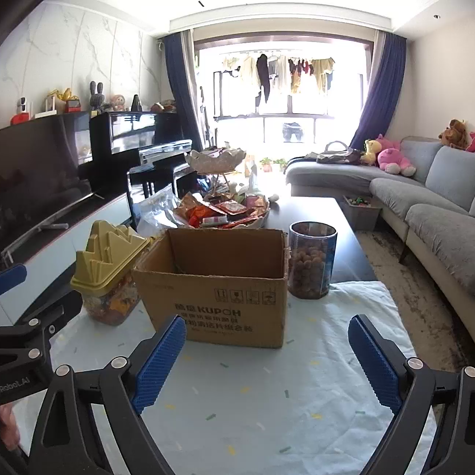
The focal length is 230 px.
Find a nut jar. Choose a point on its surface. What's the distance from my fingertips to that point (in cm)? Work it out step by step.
Where the fingertips would meet: at (268, 313), depth: about 12.9 cm
Nut jar: at (312, 264), depth: about 42.5 cm
Ahead = object depth - fingertip depth = 42.5 - 12.9 = 29.6 cm
Right of the fingertips: about 8.5 cm
Down from the fingertips: about -1.2 cm
Total distance = sqrt(ahead^2 + right^2 + down^2) = sqrt(29.6^2 + 8.5^2 + (-1.2)^2) = 30.8 cm
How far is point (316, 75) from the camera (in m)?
2.50
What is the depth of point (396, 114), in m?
2.08
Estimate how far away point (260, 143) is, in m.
3.94
